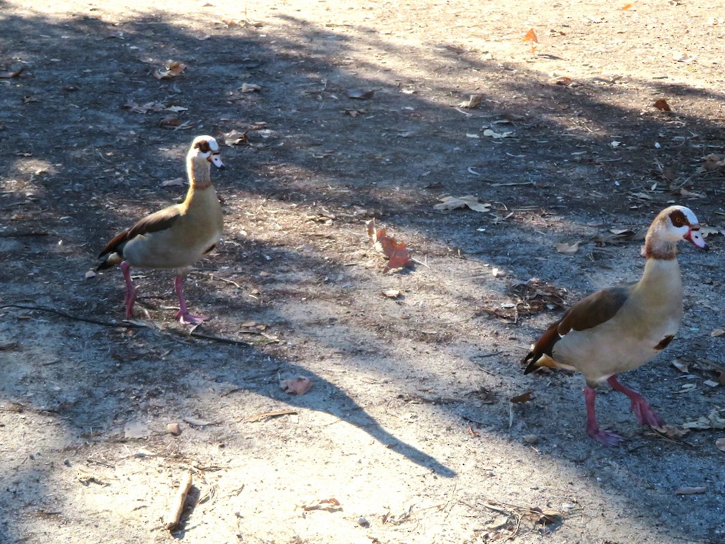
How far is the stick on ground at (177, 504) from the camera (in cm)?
383.2
